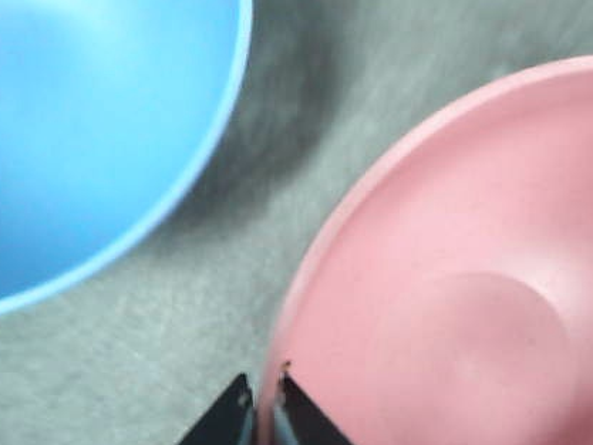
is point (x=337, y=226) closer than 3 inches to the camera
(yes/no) No
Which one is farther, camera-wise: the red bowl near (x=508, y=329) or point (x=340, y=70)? Point (x=340, y=70) is deeper.
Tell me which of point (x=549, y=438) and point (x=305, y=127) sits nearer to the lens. Point (x=549, y=438) is closer to the camera.
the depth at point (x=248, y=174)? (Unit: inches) 9 inches.
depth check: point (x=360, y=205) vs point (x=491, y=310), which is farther point (x=491, y=310)
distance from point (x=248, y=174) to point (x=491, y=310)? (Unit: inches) Somewhere around 4 inches.
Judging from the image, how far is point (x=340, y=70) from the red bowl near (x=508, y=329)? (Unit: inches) About 4 inches.
